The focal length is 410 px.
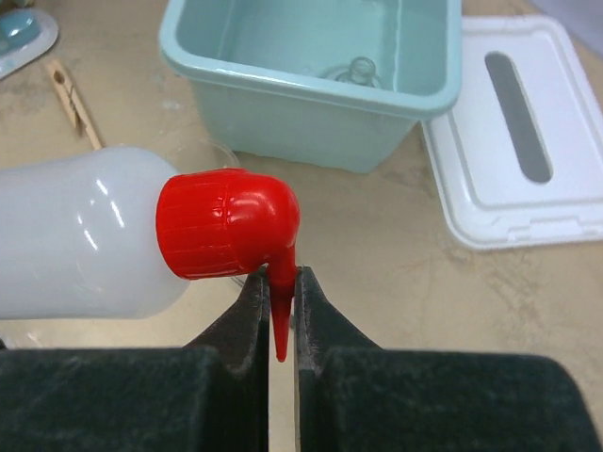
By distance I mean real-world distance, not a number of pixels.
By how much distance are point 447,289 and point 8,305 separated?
35.0cm

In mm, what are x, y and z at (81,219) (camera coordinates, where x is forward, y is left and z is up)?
(114, 63, 2)

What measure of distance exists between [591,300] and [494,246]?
0.360 feet

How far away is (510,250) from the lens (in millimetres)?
411

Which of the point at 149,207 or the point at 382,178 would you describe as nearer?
the point at 149,207

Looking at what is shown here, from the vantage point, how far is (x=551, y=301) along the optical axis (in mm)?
397

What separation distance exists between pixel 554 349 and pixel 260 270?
36.7 centimetres

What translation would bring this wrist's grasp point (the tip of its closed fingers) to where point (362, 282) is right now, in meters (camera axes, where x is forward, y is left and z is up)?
(0.232, -0.063, -0.034)

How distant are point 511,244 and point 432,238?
2.94 inches

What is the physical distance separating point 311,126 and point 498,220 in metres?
0.21

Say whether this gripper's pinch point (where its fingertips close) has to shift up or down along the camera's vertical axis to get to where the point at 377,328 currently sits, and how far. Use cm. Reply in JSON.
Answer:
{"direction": "down", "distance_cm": 7.4}

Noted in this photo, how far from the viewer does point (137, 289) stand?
0.12 metres

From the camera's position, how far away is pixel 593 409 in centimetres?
36.5

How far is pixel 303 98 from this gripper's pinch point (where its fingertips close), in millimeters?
170

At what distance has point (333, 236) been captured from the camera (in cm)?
39.4

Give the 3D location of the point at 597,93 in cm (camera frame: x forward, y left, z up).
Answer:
(50.0, -35.5, 15.9)

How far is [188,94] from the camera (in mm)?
431

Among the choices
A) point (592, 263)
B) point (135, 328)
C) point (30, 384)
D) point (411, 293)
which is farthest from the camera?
point (592, 263)

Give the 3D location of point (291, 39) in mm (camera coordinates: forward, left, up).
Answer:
(470, 12, 214)

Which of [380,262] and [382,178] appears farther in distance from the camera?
[382,178]

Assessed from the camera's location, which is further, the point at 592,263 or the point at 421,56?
the point at 592,263

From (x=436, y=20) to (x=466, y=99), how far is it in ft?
0.48

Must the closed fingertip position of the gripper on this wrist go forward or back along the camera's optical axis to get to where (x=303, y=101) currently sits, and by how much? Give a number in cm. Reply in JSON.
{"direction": "forward", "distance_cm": 15.1}

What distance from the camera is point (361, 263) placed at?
1.273 feet

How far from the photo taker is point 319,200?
0.41 metres

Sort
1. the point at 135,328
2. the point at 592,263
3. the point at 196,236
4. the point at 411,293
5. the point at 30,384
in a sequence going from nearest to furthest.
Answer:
the point at 30,384 → the point at 196,236 → the point at 135,328 → the point at 411,293 → the point at 592,263

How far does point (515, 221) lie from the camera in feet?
1.33
